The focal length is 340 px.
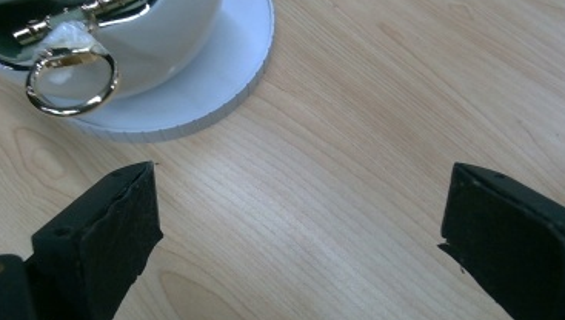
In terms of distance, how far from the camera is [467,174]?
0.085 metres

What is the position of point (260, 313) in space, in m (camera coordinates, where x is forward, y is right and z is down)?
(0.176, -0.011, 0.081)

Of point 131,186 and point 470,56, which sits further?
point 470,56

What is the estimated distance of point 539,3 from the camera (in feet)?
0.879

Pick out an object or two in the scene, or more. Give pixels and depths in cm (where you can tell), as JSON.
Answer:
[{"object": "gold ring", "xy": [71, 82]}, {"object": "bowl", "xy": [176, 40], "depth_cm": 14.5}]

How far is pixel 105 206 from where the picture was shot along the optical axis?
0.222 feet

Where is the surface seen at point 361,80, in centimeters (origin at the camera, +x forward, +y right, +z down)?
(23.0, 5.3, -5.4)

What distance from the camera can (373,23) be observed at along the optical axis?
24.6cm

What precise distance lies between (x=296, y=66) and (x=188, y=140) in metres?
0.089

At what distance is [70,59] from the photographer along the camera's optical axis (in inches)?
4.24

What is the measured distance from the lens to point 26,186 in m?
0.184

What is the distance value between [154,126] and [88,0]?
0.080 m

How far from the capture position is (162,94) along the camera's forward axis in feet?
0.650

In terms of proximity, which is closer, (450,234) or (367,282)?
(450,234)

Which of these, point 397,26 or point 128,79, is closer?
point 128,79

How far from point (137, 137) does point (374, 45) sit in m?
0.173

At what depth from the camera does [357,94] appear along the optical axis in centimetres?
22.6

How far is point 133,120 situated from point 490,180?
176 millimetres
